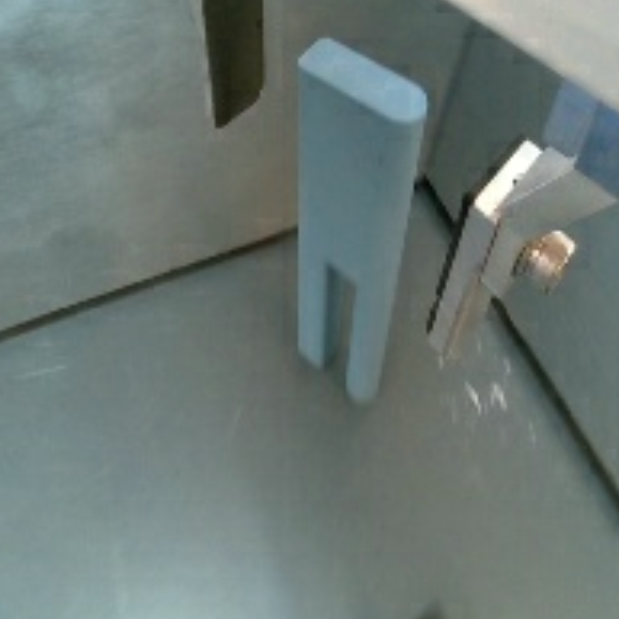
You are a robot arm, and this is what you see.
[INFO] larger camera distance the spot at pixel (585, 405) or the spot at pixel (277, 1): the spot at pixel (277, 1)
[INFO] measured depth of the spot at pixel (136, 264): 12.8 in
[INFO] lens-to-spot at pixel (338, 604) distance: 9.7 in
